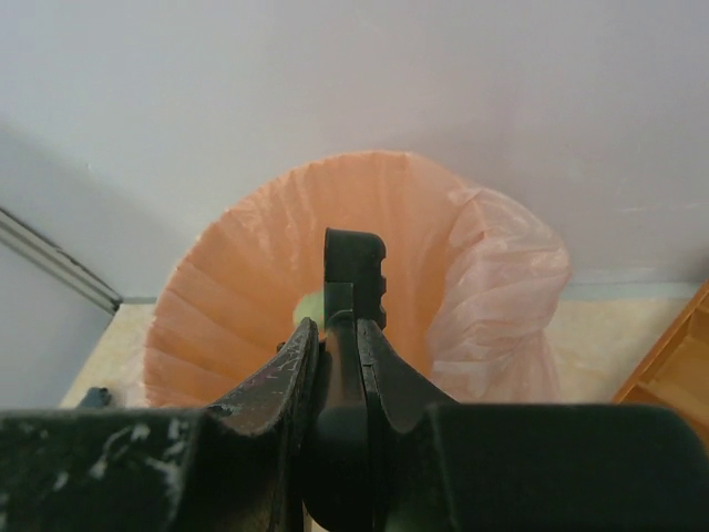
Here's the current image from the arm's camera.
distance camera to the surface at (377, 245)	192 millimetres
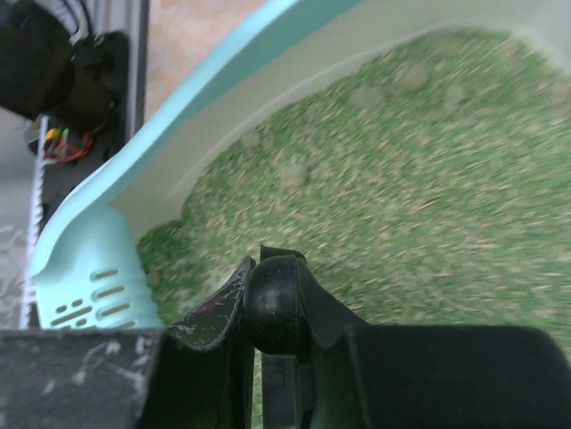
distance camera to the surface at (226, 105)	269 millimetres
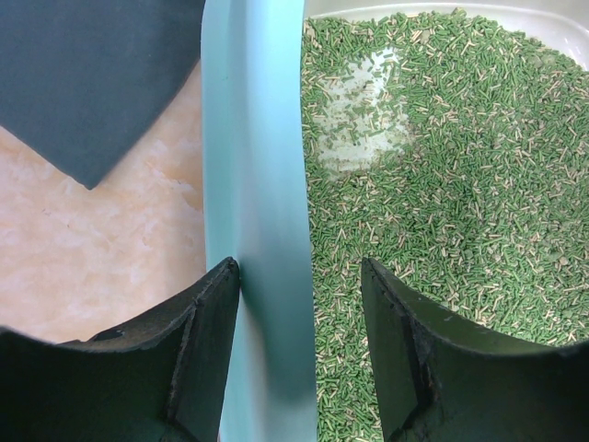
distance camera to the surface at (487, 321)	250 millimetres
